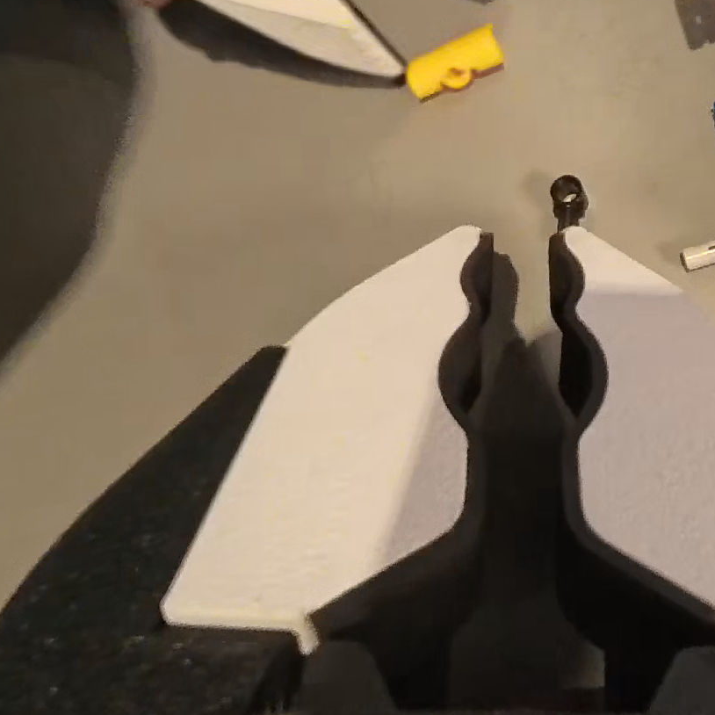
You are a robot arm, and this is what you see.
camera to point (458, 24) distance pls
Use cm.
approx. 18.5 centimetres
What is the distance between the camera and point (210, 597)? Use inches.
approx. 2.8 inches
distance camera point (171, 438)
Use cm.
approx. 8.9 centimetres
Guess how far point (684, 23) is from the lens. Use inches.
approx. 6.0 inches
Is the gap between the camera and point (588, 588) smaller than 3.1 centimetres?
no
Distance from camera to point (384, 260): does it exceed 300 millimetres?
no
